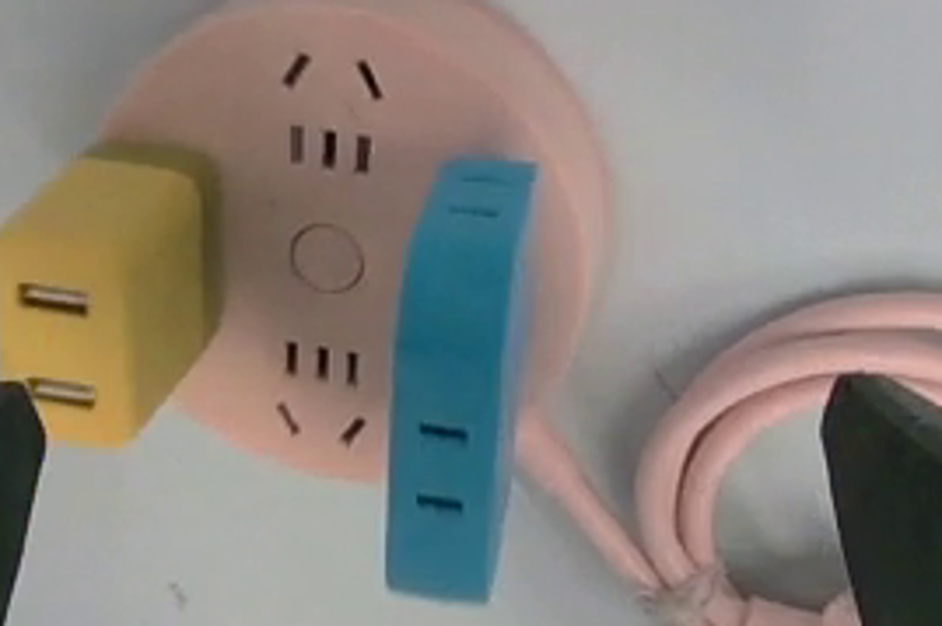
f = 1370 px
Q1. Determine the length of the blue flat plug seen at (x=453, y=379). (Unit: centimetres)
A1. ~7.3 cm

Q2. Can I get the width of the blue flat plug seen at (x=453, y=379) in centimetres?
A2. ~1.8 cm

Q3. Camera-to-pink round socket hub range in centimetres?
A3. ~25.7 cm

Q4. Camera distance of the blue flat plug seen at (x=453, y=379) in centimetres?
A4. ~20.3 cm

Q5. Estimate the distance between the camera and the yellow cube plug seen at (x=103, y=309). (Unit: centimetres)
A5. ~22.6 cm

